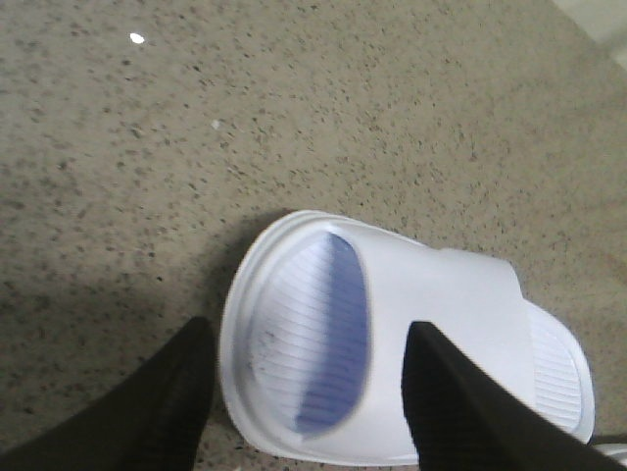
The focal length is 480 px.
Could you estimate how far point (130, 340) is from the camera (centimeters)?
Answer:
16.5 centimeters
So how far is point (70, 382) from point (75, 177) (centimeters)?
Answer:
6.7 centimeters
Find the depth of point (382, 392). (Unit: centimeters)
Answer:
16.6 centimeters
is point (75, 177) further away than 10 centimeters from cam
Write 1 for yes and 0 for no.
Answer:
1
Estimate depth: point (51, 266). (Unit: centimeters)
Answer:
15.6 centimeters
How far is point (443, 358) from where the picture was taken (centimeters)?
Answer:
9.4 centimeters
